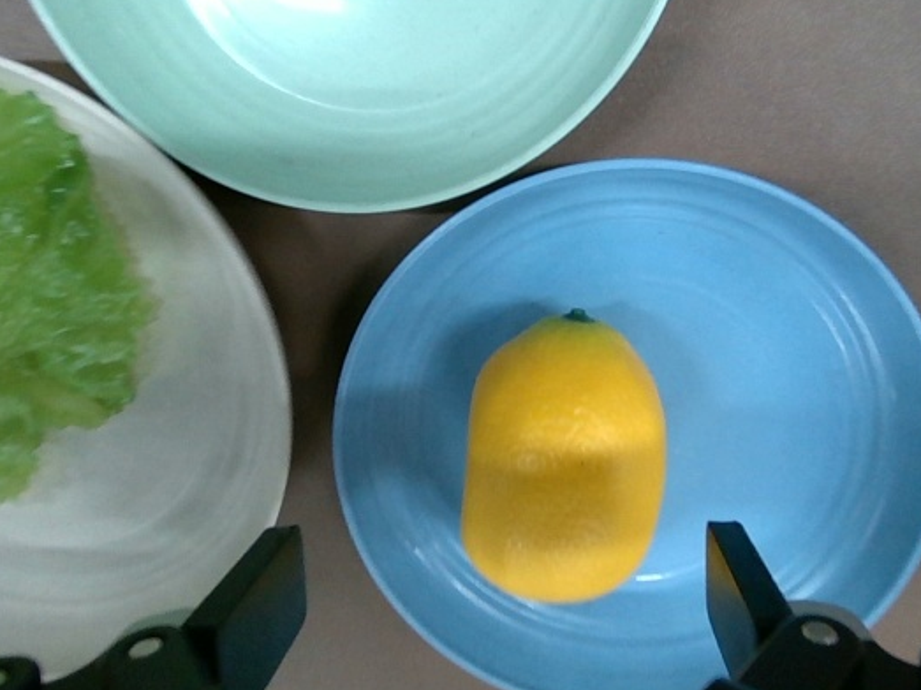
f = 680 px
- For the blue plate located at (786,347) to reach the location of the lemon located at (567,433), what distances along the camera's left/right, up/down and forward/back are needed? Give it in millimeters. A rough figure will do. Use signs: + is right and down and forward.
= -73, 19, -43
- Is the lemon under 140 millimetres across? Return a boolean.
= True
